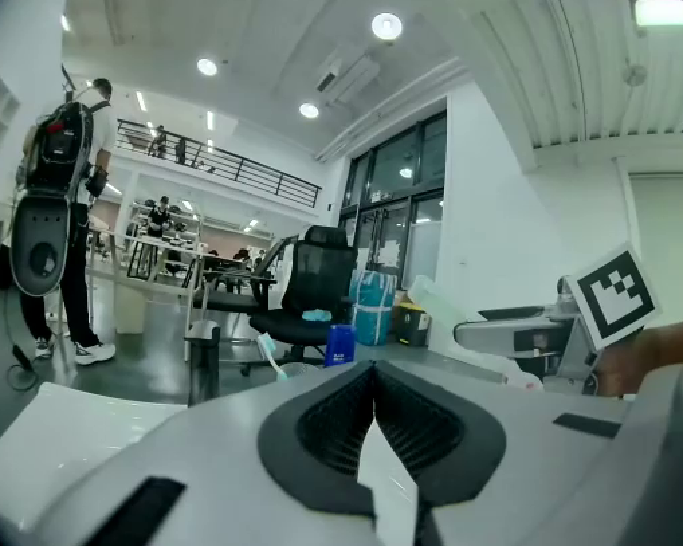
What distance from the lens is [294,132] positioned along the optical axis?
16.635 ft

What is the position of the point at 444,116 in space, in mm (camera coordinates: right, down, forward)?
(1956, -3112, 3016)

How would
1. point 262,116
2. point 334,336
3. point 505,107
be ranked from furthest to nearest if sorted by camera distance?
1. point 262,116
2. point 505,107
3. point 334,336

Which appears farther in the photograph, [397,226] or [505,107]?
[397,226]

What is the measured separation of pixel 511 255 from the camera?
1.762 m

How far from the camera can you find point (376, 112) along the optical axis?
3.669 metres

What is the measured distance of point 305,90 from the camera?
3.865 m

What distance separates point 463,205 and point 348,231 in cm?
311.2

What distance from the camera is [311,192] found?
587.3 centimetres

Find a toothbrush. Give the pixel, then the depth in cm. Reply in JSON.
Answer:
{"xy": [269, 353], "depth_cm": 28.6}

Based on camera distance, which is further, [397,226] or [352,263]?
[397,226]

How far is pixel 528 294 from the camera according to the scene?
158.3 centimetres

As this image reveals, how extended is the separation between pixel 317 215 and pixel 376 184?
203.7 cm

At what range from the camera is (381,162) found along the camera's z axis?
14.723ft

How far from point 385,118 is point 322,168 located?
2.625 meters

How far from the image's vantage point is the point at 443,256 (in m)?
2.504

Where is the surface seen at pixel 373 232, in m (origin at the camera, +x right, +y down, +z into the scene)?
(0.668, -0.848, 4.149)

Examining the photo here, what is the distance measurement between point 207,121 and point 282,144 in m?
2.259
